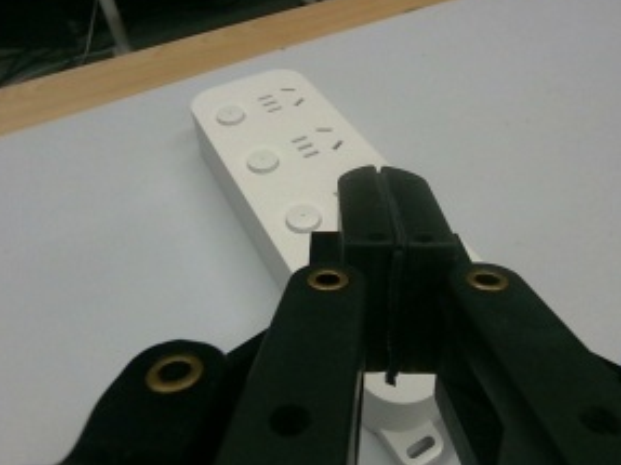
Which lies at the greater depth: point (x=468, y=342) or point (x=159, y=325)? point (x=159, y=325)
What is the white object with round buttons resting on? A pale table top
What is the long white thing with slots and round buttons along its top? It is a power strip with a switch beside each socket.
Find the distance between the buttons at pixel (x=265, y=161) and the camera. 9.0 inches
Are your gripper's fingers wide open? No, they're closed together
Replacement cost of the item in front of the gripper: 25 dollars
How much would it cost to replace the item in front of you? 25 dollars
